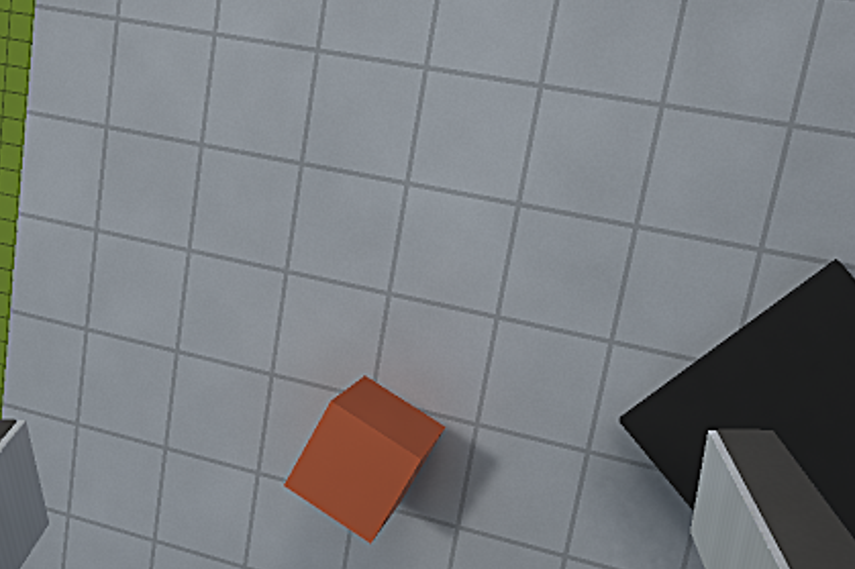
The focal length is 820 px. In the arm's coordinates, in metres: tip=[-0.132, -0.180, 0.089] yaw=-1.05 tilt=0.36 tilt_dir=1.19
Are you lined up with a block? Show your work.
Block: pixel (364, 457)
Spot straight below the gripper: (504, 323)
Offset right in the picture ≈ -0.035 m
Offset up in the picture ≈ -0.035 m
Picture right, in the arm's axes = (cos(yaw), sin(yaw)) = (cos(-1.05), sin(-1.05)) = (0.498, -0.867)
Picture up, in the arm's axes = (-sin(yaw), cos(yaw)) = (0.867, 0.498)
Move = offset right * picture right + offset up * picture up = -0.035 * (0.498, -0.867) + (-0.035) * (0.867, 0.498) = (-0.048, 0.013) m
Goal = tip + move = (-0.132, -0.180) + (-0.048, 0.013) = (-0.180, -0.167) m
Length of the move = sqrt((-0.048)^2 + 0.013^2) = 0.050 m
Lined up (within 0.02 m)? 0.050 >= 0.02, so no
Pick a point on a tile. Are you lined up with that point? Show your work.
Tile: pixel (833, 415)
Spot straight below the gripper: (504, 323)
Offset right in the picture ≈ 0.095 m
Offset up in the picture ≈ -0.019 m
Picture right, in the arm's axes = (cos(yaw), sin(yaw)) = (cos(-1.05), sin(-1.05)) = (0.498, -0.867)
Picture up, in the arm's axes = (-sin(yaw), cos(yaw)) = (0.867, 0.498)
Move = offset right * picture right + offset up * picture up = 0.095 * (0.498, -0.867) + (-0.019) * (0.867, 0.498) = (0.031, -0.092) m
Goal = tip + move = (-0.132, -0.180) + (0.031, -0.092) = (-0.101, -0.272) m
Length of the move = sqrt(0.031^2 + (-0.092)^2) = 0.097 m
Lined up (within 0.02 m)? 0.097 >= 0.02, so no
